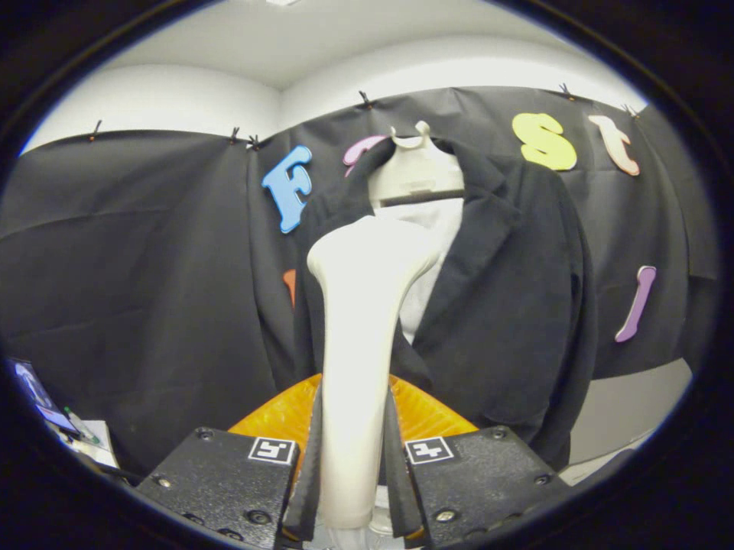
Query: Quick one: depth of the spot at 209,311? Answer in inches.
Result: Somewhere near 30 in.
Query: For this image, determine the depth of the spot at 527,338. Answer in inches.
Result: The camera is 9 in from the spot at 527,338.
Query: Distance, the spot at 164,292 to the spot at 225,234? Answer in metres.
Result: They're about 0.36 m apart.
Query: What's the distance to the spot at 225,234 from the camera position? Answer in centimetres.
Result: The depth is 84 cm.
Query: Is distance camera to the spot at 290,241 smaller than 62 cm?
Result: No.
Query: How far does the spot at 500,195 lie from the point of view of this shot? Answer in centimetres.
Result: 26 cm.
